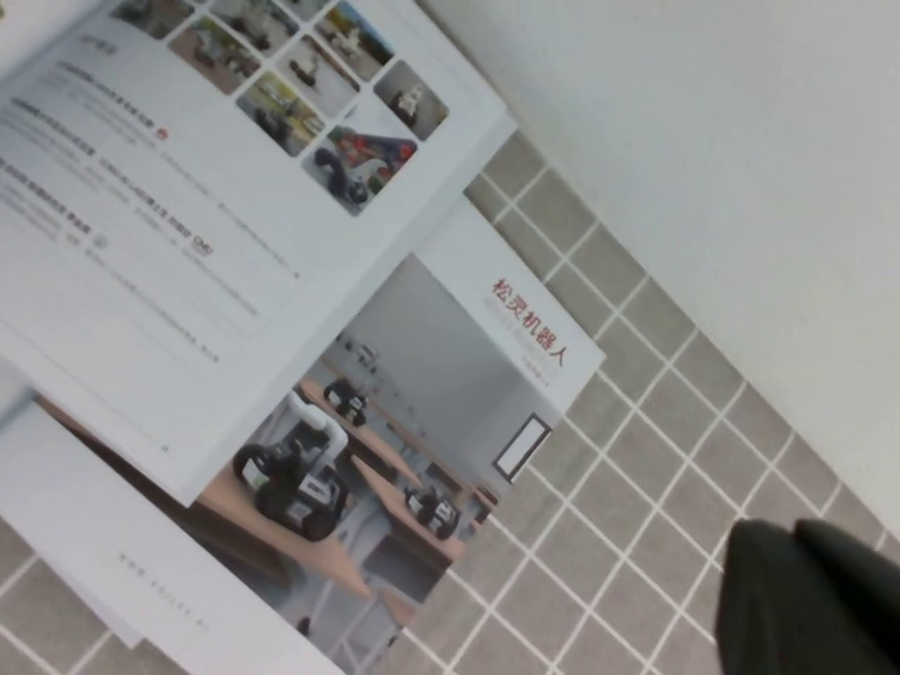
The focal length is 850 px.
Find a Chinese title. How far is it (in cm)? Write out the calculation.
Location: (529, 321)
Endpoints: (496, 282), (563, 358)
Size in pixels = sqrt((563 - 496)**2 + (358 - 282)**2) = 101 px
True size ~ 6.3 cm
Distance = focal length * true size / size in pixels = 850 * 6.3 / 101 = 53.0 cm
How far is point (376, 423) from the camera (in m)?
0.466
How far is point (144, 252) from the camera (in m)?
0.422
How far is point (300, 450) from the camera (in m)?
0.445
